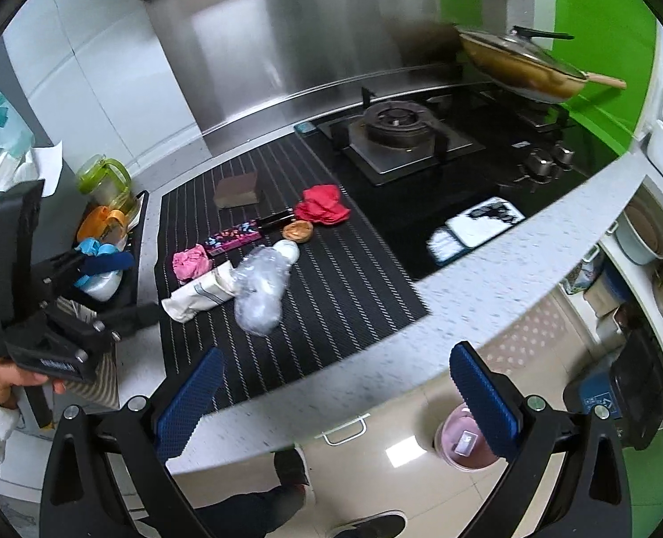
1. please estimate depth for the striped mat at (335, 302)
0.285 m.
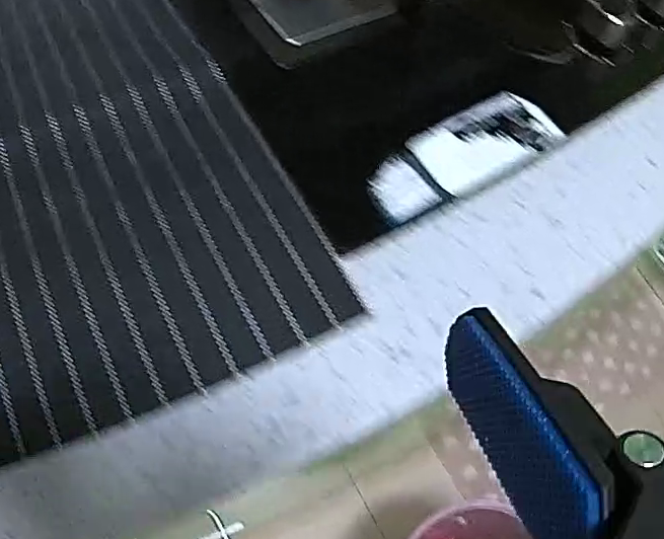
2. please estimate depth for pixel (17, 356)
0.314 m.
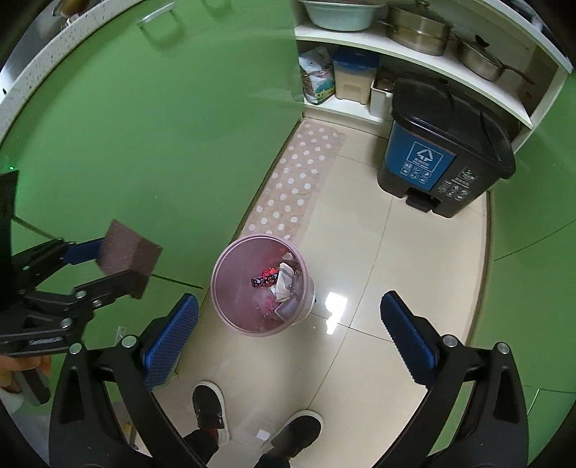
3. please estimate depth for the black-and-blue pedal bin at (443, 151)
0.442 m.
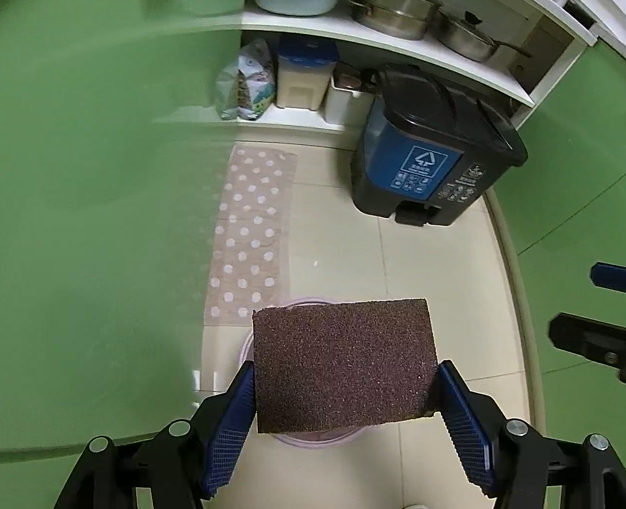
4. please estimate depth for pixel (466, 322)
0.778 m.
